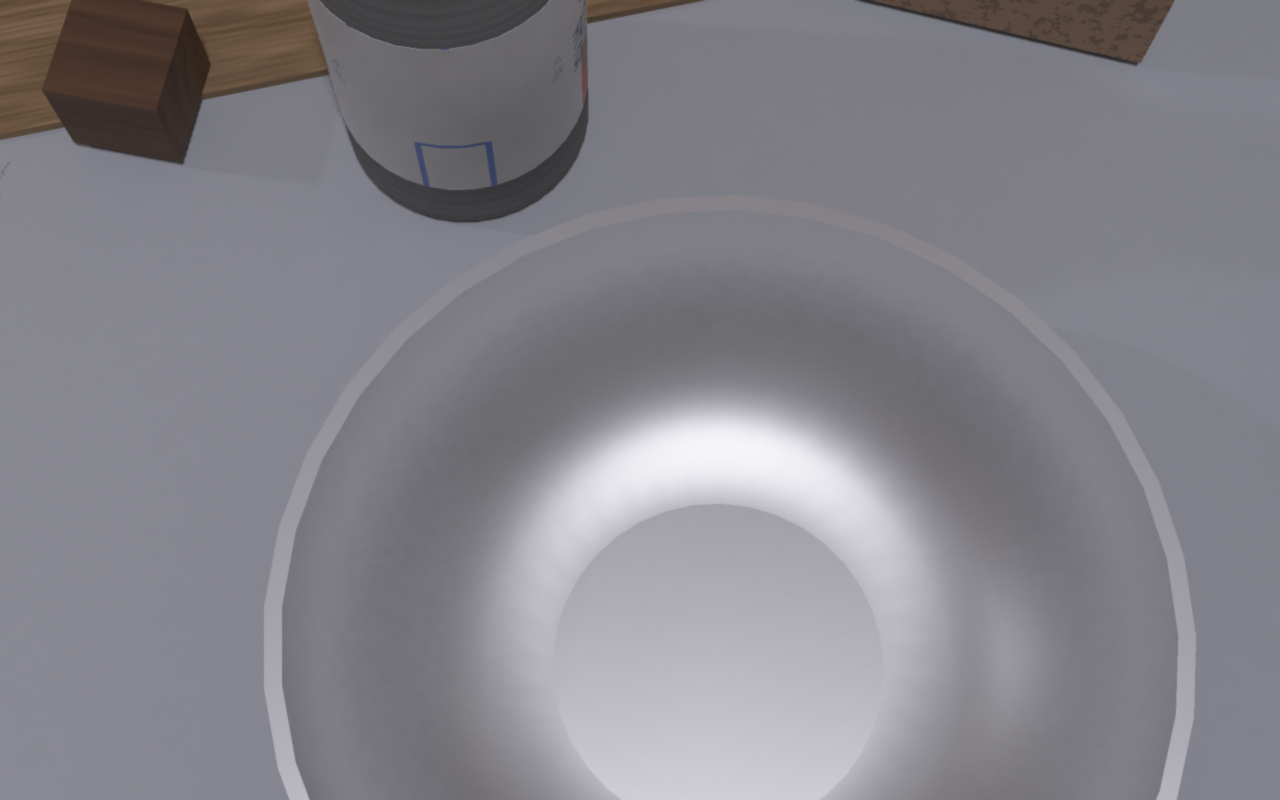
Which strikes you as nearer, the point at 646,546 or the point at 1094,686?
the point at 1094,686

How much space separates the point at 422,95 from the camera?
33.4 centimetres

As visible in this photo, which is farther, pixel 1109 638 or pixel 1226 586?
pixel 1226 586

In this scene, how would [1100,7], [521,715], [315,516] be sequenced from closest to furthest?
[315,516] → [521,715] → [1100,7]

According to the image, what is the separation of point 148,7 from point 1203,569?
23.4 centimetres

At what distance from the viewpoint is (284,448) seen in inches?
14.65

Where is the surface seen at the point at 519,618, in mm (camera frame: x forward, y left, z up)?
(358, 23, -41)

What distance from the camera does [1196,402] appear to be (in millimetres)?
378

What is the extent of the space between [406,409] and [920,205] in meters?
0.118

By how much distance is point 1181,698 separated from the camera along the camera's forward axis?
0.315 meters

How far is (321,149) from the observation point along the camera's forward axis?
393mm

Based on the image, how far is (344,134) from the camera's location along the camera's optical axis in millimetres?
394

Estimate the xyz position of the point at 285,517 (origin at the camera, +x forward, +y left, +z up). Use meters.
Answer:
(0.323, 0.061, -0.020)

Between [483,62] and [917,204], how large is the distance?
0.108 meters

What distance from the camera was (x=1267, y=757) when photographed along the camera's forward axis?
1.167 ft

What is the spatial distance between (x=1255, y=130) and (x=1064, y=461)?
100mm

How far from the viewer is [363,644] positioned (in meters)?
0.340
